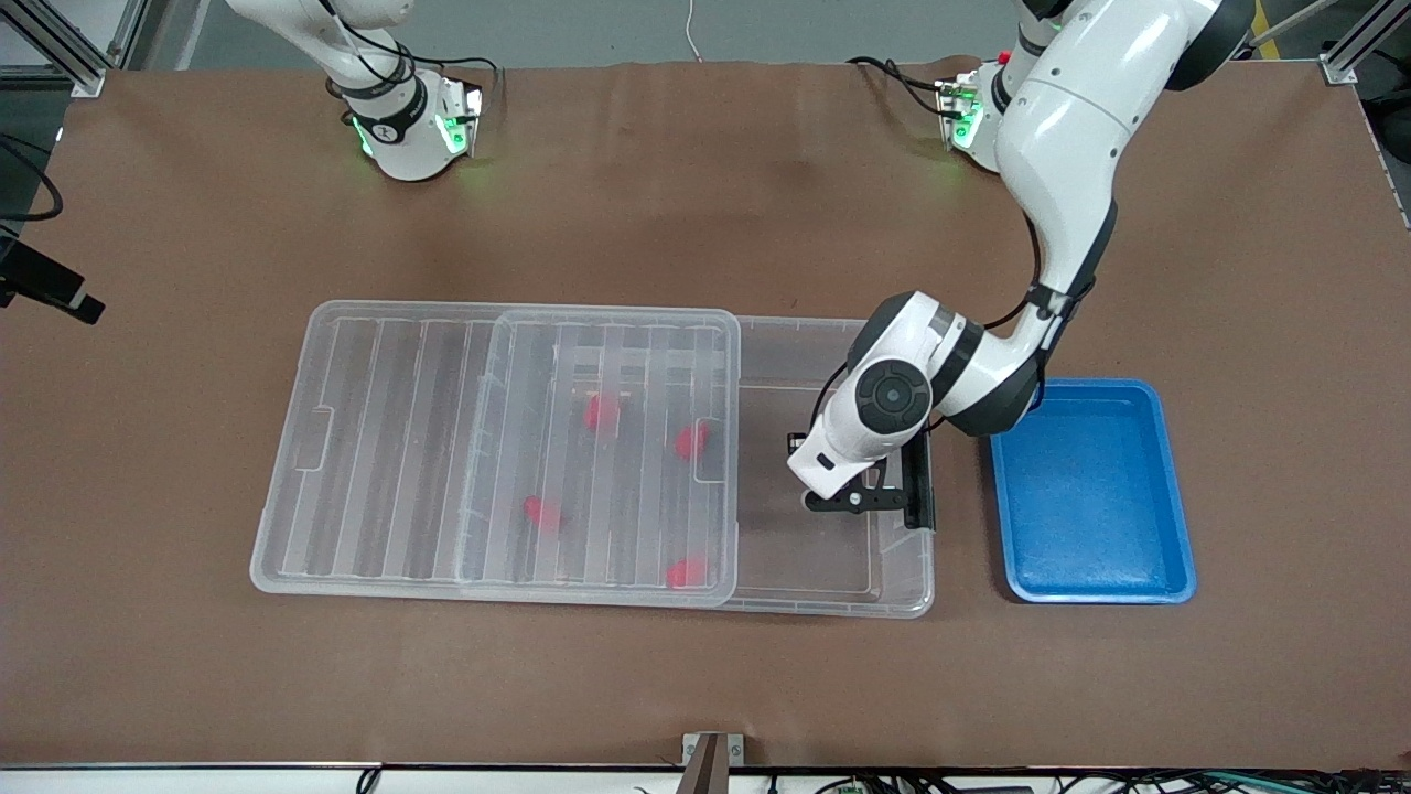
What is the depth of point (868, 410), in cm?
66.9
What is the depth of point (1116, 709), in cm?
97.6
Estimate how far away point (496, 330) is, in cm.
98.8
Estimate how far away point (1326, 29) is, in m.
2.483
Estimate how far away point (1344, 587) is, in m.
1.020
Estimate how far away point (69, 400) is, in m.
1.160
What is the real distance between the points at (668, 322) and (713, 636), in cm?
45.3
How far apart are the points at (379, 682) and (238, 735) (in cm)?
19.7
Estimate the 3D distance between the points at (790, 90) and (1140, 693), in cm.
114.1
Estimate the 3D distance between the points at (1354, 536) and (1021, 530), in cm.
48.4
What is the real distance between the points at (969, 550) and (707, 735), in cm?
46.2
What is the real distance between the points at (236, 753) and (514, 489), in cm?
55.1
